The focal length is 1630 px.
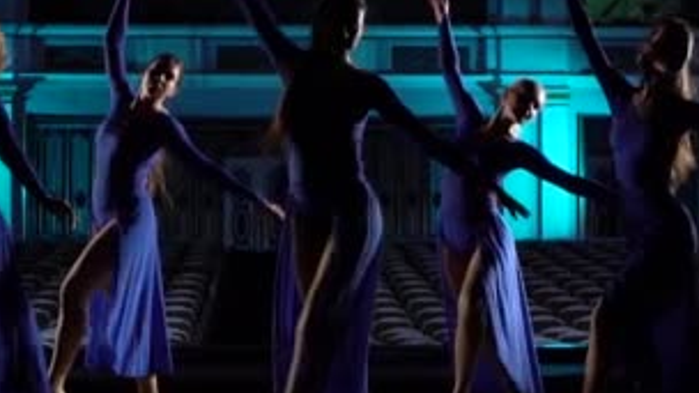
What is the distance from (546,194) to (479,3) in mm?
3262

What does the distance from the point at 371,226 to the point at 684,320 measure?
135 centimetres

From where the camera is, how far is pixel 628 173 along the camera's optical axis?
5.86 meters

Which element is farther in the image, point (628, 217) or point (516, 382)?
point (516, 382)

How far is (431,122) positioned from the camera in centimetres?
2213

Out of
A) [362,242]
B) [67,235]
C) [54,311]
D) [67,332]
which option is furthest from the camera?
[67,235]

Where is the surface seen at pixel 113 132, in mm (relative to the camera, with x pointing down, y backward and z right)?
(-281, -7075, -1029)

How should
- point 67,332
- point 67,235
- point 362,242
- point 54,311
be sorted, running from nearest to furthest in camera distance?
point 362,242
point 67,332
point 54,311
point 67,235

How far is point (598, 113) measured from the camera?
22.3 meters

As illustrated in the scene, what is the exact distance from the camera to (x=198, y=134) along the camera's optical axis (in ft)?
73.3

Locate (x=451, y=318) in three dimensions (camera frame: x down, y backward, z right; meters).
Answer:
(0.56, -7.50, 0.47)

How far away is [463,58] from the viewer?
2185cm

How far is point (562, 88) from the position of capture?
71.6 feet

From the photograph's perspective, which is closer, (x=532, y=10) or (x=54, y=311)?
(x=54, y=311)

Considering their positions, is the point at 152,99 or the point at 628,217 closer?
the point at 628,217

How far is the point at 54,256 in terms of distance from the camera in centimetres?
1801

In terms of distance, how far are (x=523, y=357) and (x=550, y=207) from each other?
14899 mm

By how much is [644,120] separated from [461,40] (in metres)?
16.3

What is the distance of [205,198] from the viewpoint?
2296 centimetres

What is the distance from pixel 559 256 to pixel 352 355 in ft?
46.6

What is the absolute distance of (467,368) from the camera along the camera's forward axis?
6.96 meters

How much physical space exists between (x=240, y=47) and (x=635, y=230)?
53.4 ft

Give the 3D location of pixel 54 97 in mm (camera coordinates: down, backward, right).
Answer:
(-1334, -21826, -3987)
